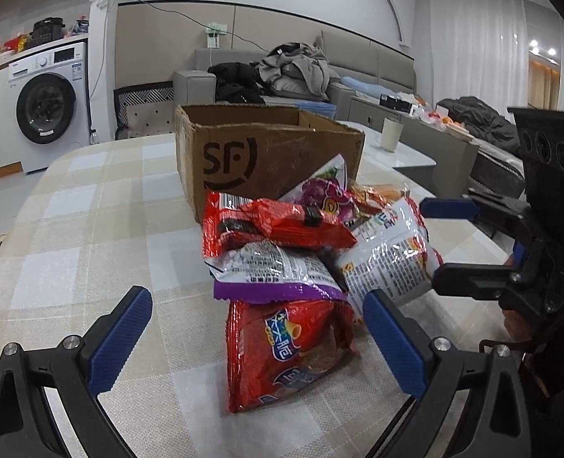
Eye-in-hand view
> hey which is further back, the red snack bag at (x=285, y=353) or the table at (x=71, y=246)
The table is further.
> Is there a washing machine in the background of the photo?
Yes, a washing machine is visible in the background.
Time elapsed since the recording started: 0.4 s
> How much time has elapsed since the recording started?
0.4 s
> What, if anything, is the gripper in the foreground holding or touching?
Nothing
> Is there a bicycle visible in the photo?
No, there is no bicycle visible in the photo.
